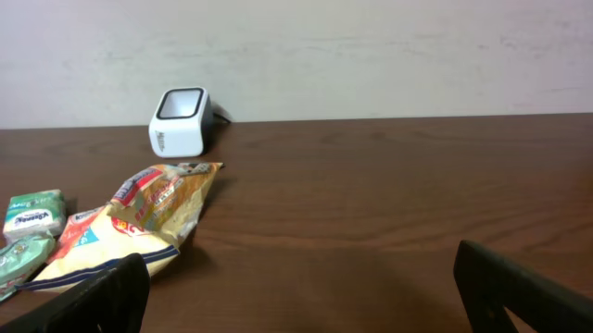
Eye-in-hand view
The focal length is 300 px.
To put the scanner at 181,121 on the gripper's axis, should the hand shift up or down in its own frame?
down
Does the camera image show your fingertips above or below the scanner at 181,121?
below
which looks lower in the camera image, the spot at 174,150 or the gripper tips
the gripper tips
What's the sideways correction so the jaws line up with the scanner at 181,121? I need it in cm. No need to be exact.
left: 19
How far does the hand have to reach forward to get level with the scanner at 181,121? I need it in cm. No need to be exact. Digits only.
40
